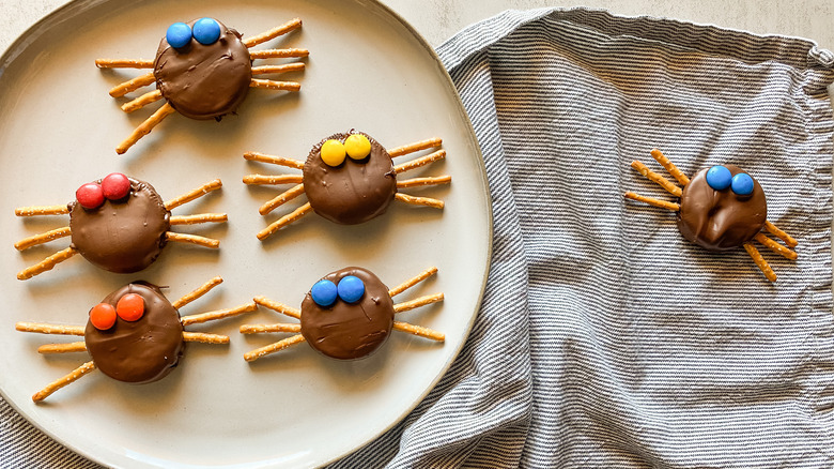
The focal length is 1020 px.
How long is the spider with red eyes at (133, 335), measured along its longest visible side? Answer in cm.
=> 10.7 cm
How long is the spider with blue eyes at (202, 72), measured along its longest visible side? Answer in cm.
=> 9.7 cm
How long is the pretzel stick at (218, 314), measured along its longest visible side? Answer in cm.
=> 3.8 cm
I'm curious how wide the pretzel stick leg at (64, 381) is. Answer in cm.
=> 0.4 cm
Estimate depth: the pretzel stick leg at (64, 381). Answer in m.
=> 0.499 m
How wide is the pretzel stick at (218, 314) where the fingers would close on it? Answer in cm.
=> 0.4 cm
